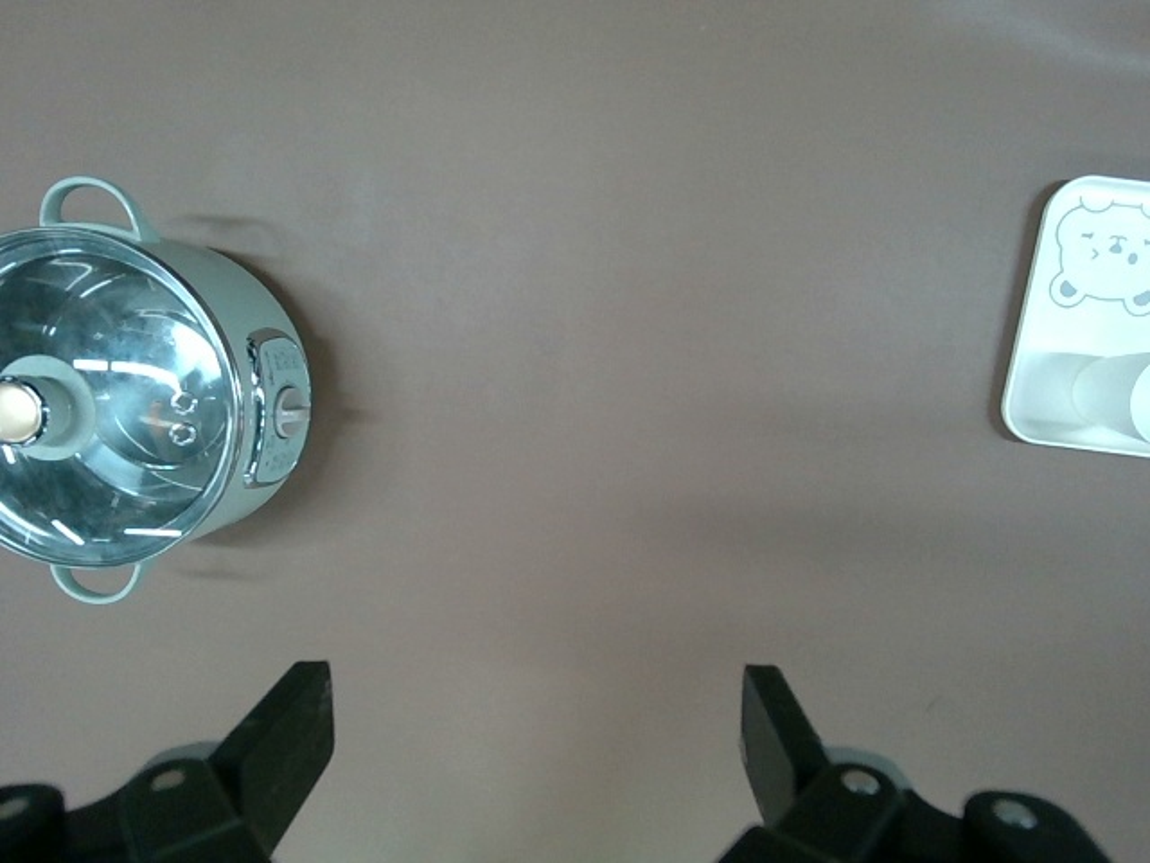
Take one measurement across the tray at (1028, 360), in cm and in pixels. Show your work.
Real size ≈ 22.3 cm
Opposite edges: (1074, 178), (1074, 448)
Size in the image = 448 - 178 = 270 px
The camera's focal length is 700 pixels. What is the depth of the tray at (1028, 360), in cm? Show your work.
Depth = focal length * real size / size in the image = 700 * 22.3 / 270 = 57.8 cm
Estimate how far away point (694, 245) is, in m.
0.590
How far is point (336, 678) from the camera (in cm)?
66.2
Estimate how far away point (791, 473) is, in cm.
61.6
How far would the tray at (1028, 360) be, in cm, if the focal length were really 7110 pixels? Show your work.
Depth = focal length * real size / size in the image = 7110 * 22.3 / 270 = 587.2 cm
